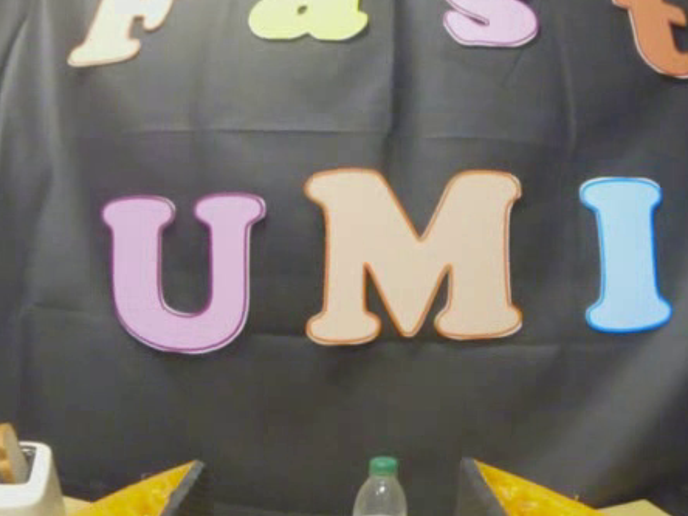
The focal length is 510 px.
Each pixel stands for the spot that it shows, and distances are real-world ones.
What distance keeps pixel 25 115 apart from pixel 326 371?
76.6cm

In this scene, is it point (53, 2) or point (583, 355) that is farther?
point (53, 2)

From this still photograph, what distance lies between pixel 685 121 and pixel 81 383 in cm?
118.1

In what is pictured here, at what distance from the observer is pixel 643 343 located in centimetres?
70.9

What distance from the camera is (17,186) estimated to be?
77.2 cm

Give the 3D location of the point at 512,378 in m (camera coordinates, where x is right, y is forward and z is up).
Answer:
(0.257, 0.727, -0.211)

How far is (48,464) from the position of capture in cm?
49.6

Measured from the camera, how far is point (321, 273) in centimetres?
75.1

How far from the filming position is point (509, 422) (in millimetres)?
722

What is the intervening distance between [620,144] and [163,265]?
0.780 m

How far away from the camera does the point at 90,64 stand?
31.26 inches

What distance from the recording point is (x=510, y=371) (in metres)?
0.728

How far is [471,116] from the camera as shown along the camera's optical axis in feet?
2.489

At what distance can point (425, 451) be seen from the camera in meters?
0.725

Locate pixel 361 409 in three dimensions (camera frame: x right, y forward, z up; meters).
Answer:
(0.027, 0.735, -0.263)

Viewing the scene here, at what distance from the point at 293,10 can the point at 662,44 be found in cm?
69.6

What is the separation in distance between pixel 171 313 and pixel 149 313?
0.124 feet

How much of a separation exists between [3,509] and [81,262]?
1.606 ft

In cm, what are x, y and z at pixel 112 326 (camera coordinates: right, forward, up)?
(-37.5, 75.5, -12.5)
